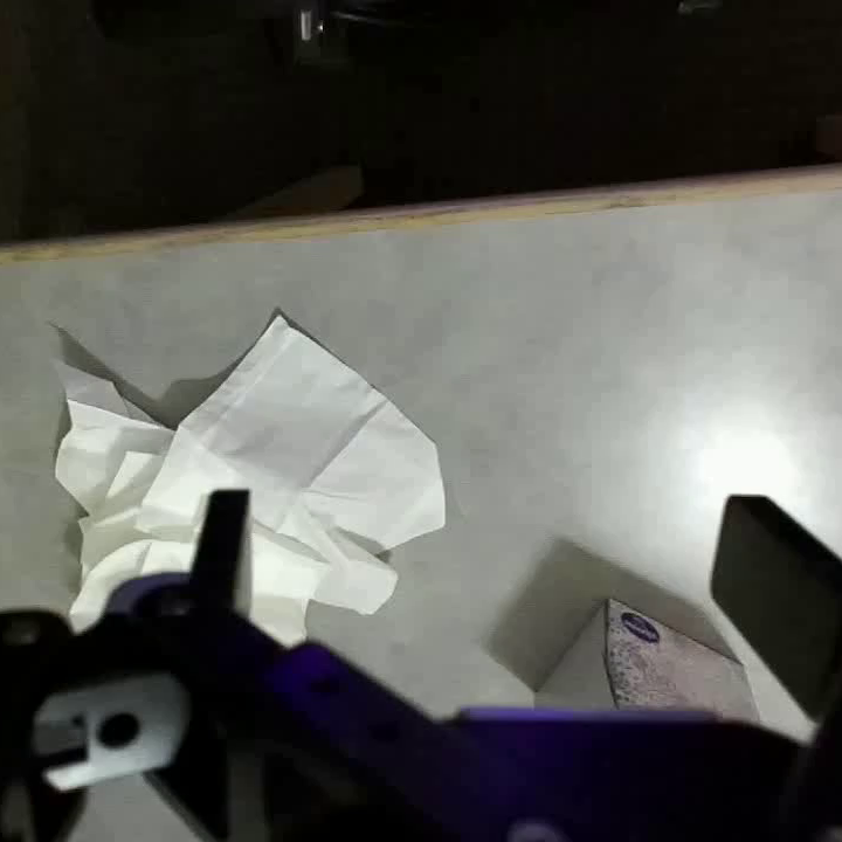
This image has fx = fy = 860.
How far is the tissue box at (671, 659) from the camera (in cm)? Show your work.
True span ≈ 12.9 cm
Opposite edges: (563, 652), (742, 664)
Span in pixels = sqrt((742 - 563)^2 + (664 - 652)^2) = 179 px
Distance = focal length * true span / span in pixels = 860 * 12.9 / 179 = 62.0 cm
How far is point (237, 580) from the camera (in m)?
0.131
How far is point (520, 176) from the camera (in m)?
1.285
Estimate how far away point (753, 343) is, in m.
0.555
